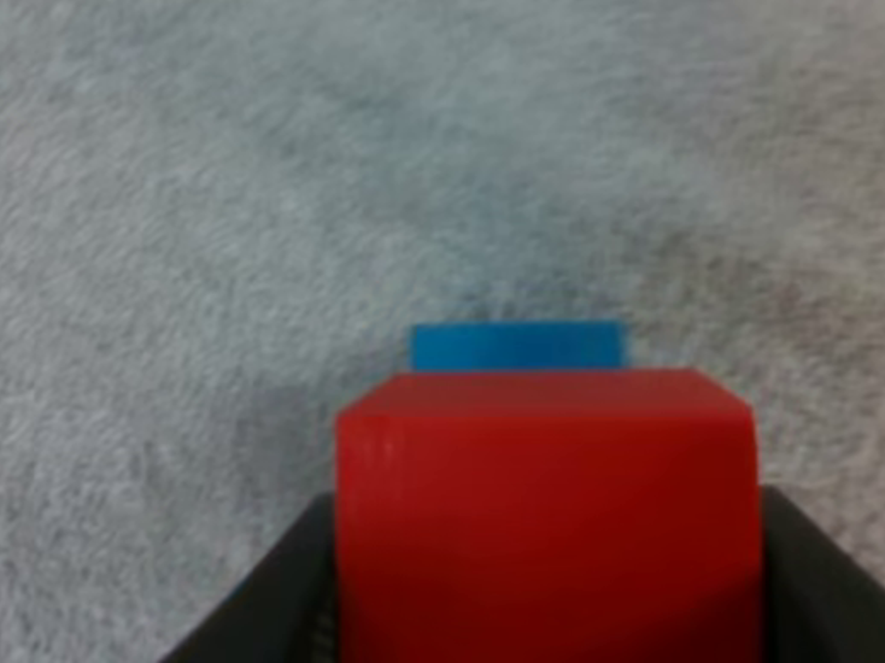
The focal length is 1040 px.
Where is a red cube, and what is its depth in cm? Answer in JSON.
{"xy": [530, 516], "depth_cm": 9.5}
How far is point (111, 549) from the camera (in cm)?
22.1
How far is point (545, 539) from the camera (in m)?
0.095
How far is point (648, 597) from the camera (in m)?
0.094
